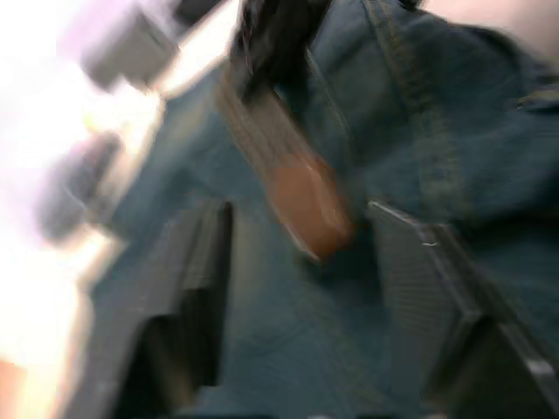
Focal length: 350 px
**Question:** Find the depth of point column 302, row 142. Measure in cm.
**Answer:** About 13.1 cm.

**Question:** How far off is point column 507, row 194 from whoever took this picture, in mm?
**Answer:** About 115 mm.

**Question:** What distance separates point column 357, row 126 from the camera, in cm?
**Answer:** About 18.6 cm.

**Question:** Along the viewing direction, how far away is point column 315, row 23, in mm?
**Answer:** About 146 mm.

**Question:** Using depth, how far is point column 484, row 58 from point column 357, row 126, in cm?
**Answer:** About 6.4 cm.

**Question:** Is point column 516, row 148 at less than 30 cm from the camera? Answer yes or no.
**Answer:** Yes.

